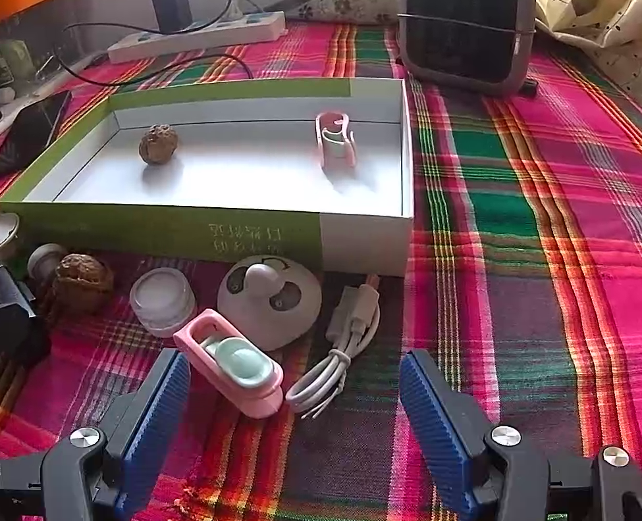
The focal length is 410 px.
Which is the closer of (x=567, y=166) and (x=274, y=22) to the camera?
(x=567, y=166)

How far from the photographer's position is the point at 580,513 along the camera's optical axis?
0.196ft

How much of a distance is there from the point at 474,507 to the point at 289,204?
0.596ft

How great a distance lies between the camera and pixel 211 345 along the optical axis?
0.463 feet

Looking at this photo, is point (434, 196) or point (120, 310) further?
point (434, 196)

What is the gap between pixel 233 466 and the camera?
0.127 metres

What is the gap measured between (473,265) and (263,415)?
0.116 meters

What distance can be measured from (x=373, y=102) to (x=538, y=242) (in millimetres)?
148

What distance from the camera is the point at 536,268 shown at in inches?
7.08

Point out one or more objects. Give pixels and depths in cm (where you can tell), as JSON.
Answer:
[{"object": "white cable", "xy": [340, 359]}, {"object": "green-sided white tray", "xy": [360, 234], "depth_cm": 16.6}, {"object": "pink-and-mint clip", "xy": [238, 362], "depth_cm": 13.0}, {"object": "round white fan", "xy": [271, 300], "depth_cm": 15.5}, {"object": "small heater", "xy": [465, 14], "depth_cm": 26.7}, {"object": "small white jar", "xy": [162, 300], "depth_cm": 15.9}]

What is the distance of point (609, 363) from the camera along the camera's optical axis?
13.9 cm

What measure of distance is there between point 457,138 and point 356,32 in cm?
29.6

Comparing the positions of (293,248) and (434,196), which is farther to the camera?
(434,196)

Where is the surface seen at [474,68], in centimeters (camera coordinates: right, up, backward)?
(13.0, 15.8, -29.3)

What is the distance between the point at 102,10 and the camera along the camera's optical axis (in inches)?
21.25

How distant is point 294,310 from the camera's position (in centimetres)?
15.3

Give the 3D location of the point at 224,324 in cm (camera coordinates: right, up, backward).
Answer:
(-3.5, -2.4, -14.5)

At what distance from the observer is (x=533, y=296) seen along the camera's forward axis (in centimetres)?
16.9
